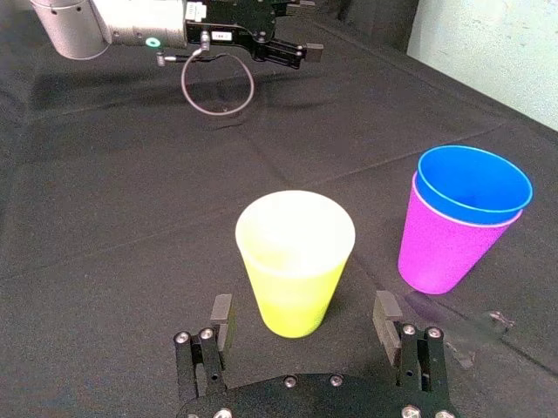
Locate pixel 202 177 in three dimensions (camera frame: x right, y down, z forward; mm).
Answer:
(-81, -38, 349)

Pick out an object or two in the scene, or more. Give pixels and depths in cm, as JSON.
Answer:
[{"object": "blue cup", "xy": [471, 185], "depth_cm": 23.3}, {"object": "yellow-green cup", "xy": [292, 262], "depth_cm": 20.8}]

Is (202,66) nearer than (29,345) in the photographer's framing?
No

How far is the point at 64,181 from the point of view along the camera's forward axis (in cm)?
34.2

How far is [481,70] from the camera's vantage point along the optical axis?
2.527 ft

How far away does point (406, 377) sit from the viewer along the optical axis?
139 millimetres

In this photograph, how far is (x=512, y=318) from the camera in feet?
0.777

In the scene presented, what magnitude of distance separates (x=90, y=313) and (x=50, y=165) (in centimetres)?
20.6

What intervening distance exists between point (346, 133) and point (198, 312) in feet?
0.897

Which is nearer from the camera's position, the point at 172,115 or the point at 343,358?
the point at 343,358

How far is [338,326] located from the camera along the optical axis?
23.3 centimetres

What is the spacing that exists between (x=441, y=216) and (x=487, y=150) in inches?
9.85

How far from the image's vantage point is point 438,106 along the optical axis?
46.3cm

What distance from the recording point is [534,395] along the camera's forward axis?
0.659ft

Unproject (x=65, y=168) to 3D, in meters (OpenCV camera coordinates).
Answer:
(-0.227, -0.048, 0.357)

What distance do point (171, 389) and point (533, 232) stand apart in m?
0.312

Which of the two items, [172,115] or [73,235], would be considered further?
[172,115]

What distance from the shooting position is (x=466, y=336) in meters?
0.227
